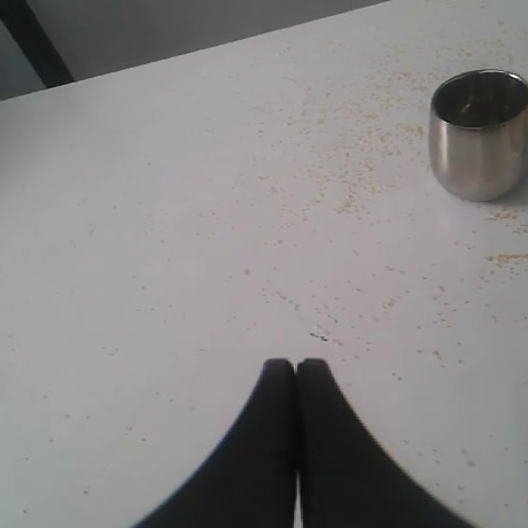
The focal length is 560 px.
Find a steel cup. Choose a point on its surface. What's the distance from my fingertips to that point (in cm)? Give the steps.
Where the fingertips would meet: pixel (294, 400), depth ≈ 12.0 cm
Steel cup: pixel (482, 134), depth ≈ 37.7 cm
Ahead = object depth - fingertip depth = 37.7 - 12.0 = 25.7 cm
Right of the fingertips ≈ 12.8 cm
Down from the fingertips ≈ -10.8 cm
Distance = √(ahead² + right² + down²) = √(25.7² + 12.8² + (-10.8)²) = 30.7 cm
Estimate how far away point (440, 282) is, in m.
0.390
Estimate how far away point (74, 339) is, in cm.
44.0
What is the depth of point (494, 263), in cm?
39.0
